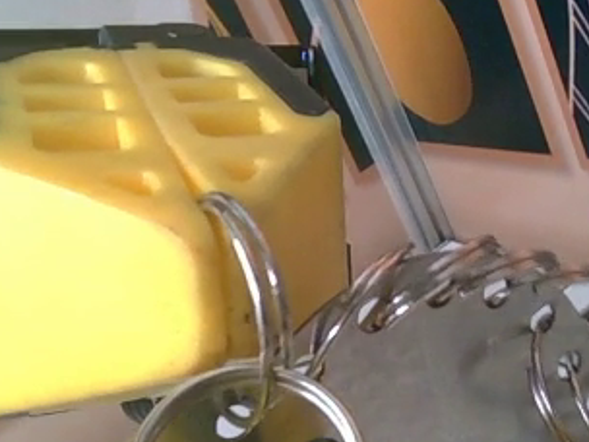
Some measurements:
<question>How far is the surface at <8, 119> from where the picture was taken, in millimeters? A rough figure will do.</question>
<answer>93</answer>
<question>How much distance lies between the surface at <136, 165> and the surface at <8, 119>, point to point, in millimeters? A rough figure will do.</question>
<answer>20</answer>
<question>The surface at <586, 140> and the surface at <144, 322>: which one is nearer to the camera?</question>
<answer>surface at <144, 322></answer>
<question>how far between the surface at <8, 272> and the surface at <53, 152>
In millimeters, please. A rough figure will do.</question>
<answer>16</answer>
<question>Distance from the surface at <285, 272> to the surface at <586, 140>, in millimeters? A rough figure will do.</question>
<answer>614</answer>
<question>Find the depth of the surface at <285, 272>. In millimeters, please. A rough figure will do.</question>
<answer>82</answer>
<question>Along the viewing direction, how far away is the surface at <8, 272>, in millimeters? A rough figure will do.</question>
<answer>83</answer>
